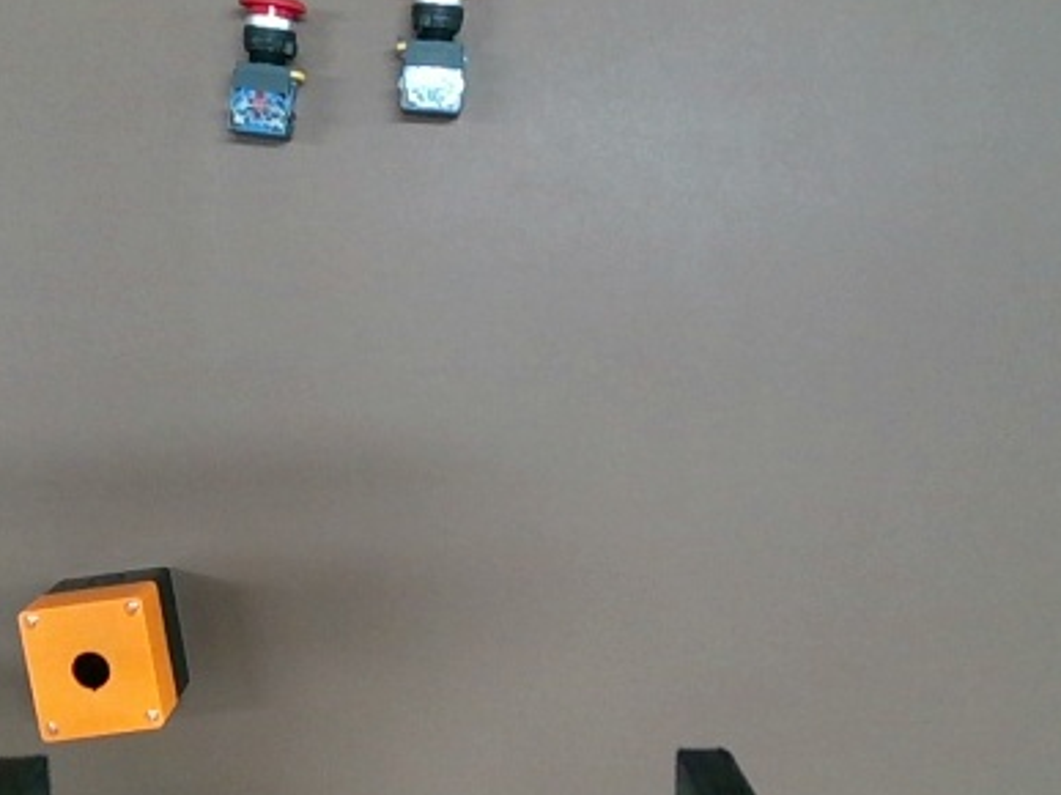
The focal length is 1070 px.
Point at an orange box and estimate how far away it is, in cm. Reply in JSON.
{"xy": [102, 640], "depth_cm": 59.4}
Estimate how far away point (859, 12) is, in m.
0.615
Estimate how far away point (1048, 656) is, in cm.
65.4
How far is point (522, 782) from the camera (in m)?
0.667
